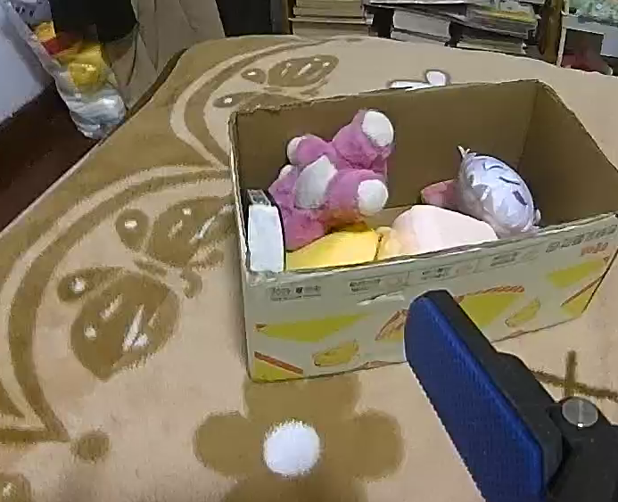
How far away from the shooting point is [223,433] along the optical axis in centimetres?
31.4

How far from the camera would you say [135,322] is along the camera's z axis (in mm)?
374

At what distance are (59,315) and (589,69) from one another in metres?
1.387

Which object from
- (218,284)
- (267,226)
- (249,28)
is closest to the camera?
(267,226)

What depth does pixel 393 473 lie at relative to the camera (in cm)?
29.8

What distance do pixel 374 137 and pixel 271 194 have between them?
0.075 m

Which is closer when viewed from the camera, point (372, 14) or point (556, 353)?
point (556, 353)

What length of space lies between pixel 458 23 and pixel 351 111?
1.018 meters

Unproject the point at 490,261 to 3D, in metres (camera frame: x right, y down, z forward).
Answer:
(0.098, 0.009, 0.284)

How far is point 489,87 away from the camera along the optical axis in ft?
1.241

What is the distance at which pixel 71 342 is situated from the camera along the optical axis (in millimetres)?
361

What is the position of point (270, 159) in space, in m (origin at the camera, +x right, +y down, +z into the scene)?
(-0.027, -0.065, 0.384)

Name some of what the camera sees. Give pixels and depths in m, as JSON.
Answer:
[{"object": "cardboard box", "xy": [355, 314], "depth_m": 0.296}, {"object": "white-and-purple plush", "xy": [493, 193], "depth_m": 0.343}, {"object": "small white box", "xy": [266, 236], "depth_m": 0.300}, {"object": "pink plush", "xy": [329, 178], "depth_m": 0.322}, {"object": "pale pink cushion", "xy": [440, 226], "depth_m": 0.321}]

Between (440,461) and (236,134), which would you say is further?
(236,134)

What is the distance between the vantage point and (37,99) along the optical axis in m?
1.271

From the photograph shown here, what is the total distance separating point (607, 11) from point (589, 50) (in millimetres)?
231

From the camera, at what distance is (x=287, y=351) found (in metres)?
0.316

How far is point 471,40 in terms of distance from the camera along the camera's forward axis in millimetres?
1259
